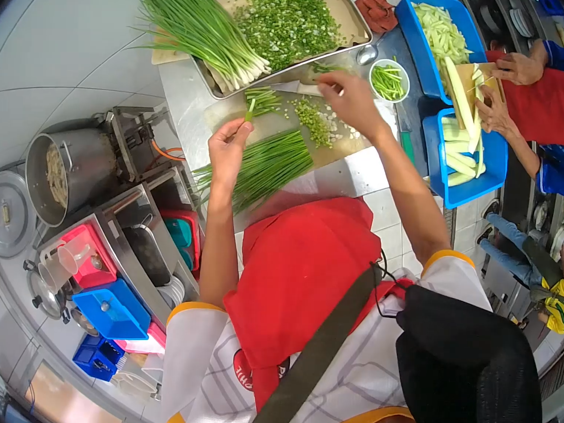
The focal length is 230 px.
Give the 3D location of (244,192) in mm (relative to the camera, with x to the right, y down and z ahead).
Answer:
(-83, -42, 493)

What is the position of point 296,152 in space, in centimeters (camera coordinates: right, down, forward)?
(2.9, -12.3, 46.1)

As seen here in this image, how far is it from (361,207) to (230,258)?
0.348 metres

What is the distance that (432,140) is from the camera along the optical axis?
0.426 meters

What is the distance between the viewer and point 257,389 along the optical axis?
16.1 centimetres

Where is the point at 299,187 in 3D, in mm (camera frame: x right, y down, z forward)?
(40, -54, 508)

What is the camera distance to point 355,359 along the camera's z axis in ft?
0.541

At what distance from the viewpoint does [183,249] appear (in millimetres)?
1111

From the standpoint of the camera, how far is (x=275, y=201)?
20.40 inches

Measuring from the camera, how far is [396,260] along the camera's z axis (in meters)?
1.502

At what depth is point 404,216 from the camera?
353mm

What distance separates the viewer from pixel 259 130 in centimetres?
45.7

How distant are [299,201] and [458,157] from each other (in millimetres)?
462

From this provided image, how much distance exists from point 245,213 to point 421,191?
378 millimetres

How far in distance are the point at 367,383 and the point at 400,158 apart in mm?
306

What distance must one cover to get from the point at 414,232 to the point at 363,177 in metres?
0.205

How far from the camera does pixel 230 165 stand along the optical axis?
0.380m
